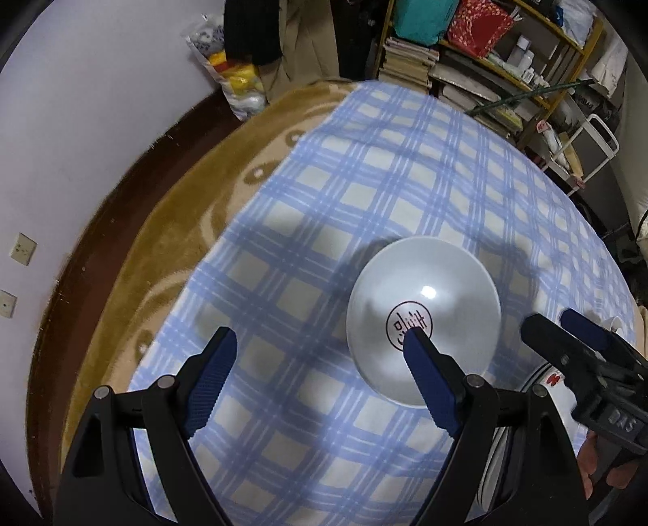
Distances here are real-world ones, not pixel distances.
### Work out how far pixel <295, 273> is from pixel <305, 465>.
The distance is about 0.159 metres.

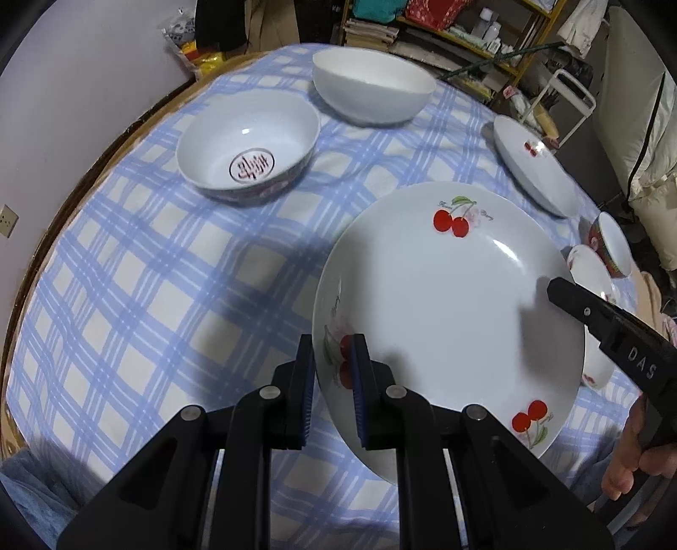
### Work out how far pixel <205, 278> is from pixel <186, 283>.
The distance is about 0.016 metres.

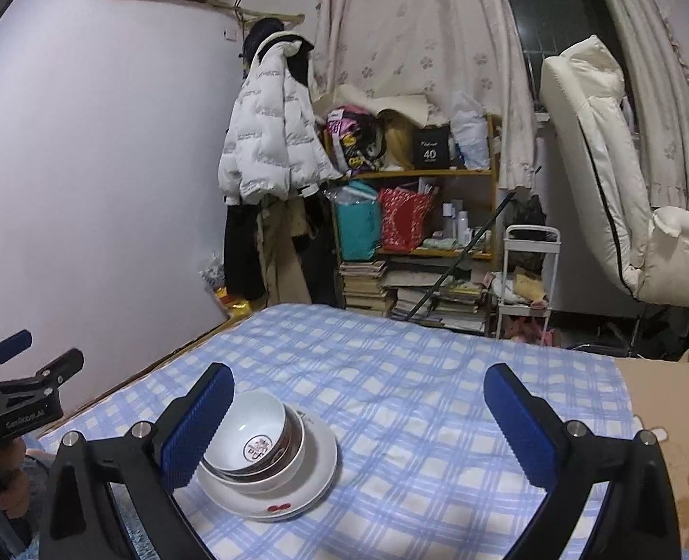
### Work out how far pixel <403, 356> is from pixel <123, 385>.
The distance is about 1.290 metres.

